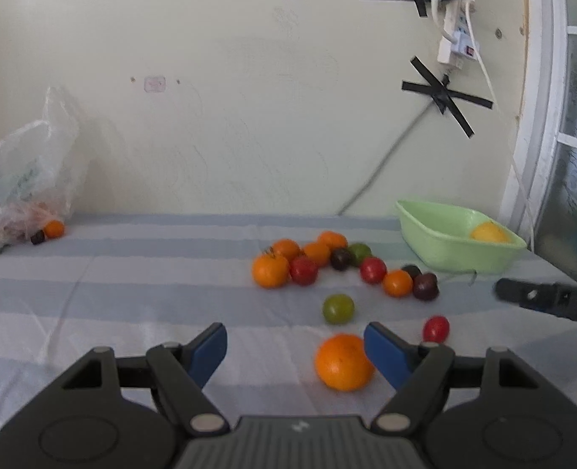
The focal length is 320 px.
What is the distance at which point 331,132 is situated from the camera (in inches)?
19.85

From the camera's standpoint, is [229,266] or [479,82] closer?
[229,266]

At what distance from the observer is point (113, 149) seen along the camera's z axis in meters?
0.447

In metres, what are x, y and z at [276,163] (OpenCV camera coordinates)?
(-0.021, -0.117, 0.512)

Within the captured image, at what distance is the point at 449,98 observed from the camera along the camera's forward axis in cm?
49.9

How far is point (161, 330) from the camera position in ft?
0.767

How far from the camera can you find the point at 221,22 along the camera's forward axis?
0.400 metres

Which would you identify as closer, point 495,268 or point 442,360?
point 442,360

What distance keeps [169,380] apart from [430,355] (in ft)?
0.251

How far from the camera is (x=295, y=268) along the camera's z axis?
30.4 cm

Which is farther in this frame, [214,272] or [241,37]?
[241,37]

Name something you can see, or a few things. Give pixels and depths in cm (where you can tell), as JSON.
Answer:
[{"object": "green basin", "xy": [457, 241], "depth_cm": 33.3}, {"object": "clear plastic bag", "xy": [9, 193]}, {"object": "green fruit", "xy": [338, 309], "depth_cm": 25.3}, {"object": "big orange", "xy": [344, 361], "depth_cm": 18.7}]

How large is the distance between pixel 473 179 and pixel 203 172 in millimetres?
542

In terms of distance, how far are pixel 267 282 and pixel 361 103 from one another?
14.17 inches

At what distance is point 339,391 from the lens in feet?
0.635

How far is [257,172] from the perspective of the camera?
0.512 meters

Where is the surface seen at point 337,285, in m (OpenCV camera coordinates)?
(0.050, 0.053, 0.321)

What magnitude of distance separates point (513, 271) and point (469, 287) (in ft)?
0.408
